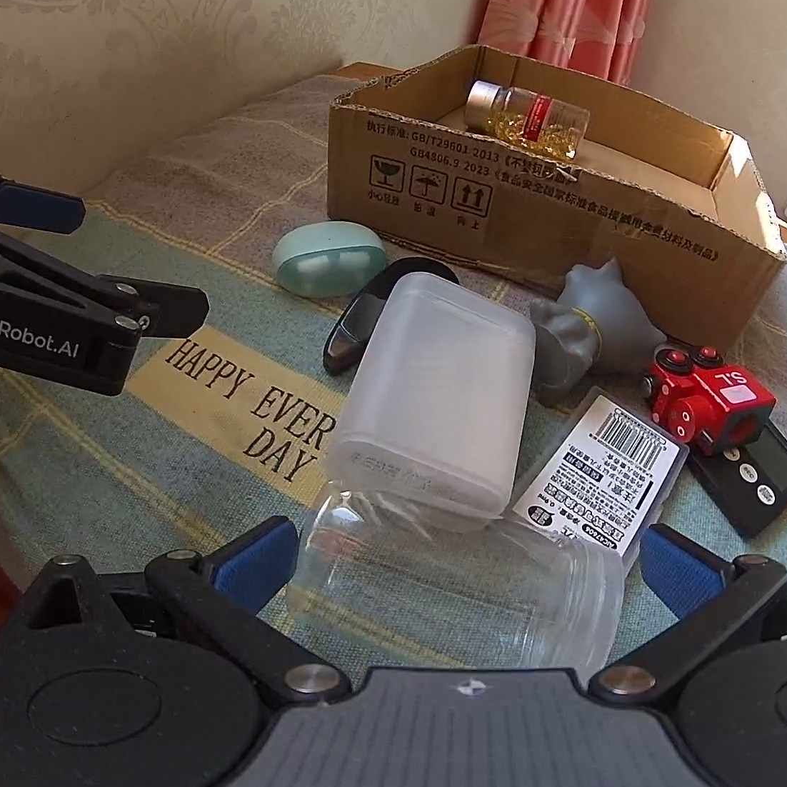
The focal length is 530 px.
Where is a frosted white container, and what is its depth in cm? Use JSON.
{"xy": [430, 425], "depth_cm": 17.3}
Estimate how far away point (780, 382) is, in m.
0.295
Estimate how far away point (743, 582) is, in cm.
7.8
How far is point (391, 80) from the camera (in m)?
0.296
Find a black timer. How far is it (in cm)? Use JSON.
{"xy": [756, 480], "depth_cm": 22.9}
